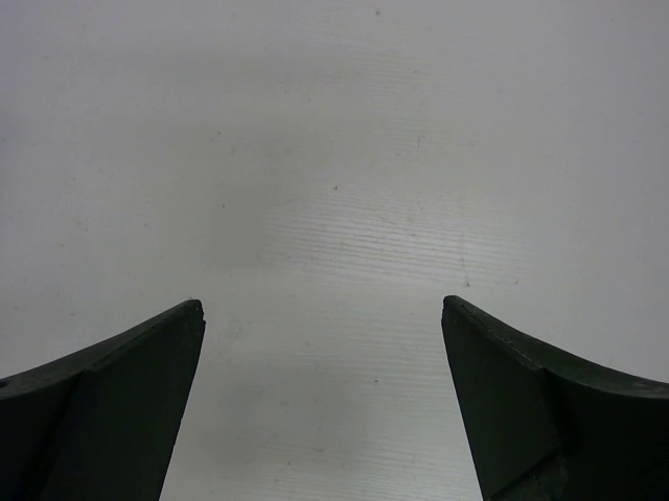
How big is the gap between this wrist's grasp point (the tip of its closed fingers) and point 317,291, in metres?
0.161

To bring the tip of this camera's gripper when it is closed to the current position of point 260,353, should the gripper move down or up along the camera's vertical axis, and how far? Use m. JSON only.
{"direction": "down", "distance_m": 0.054}

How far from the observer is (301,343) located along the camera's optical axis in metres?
0.304

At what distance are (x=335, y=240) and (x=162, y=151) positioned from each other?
15.2 cm

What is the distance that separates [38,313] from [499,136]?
0.379 m

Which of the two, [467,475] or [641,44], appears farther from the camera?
[641,44]

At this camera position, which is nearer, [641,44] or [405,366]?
[405,366]

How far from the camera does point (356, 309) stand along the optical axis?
308 millimetres

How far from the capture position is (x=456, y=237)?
0.317 m

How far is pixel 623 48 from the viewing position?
343 millimetres

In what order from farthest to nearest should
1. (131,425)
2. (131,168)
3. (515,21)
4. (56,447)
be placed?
(515,21)
(131,168)
(131,425)
(56,447)

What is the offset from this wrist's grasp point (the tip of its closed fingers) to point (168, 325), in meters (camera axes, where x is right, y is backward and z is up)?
(-0.043, 0.030, -0.002)

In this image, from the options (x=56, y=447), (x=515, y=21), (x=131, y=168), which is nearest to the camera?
(x=56, y=447)

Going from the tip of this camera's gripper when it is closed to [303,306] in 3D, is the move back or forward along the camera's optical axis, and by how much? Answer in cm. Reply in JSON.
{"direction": "forward", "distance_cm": 15.9}

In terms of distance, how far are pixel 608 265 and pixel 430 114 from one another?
0.183 metres

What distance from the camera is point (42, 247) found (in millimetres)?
309

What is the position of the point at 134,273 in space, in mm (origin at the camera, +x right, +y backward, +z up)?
(-152, -308, -15)

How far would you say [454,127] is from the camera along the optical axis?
1.079 ft

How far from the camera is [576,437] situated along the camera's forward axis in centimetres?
6.6

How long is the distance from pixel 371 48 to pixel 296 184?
130mm

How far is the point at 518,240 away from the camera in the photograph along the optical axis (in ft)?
1.044

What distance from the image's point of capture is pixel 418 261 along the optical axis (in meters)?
0.314

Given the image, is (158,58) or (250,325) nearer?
(250,325)

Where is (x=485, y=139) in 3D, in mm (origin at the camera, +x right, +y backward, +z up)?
(119, -328, 91)

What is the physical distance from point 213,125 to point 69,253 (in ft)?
0.480

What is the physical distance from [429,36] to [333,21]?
0.261 ft

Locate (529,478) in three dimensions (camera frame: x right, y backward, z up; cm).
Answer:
(3.9, -8.3, -4.6)
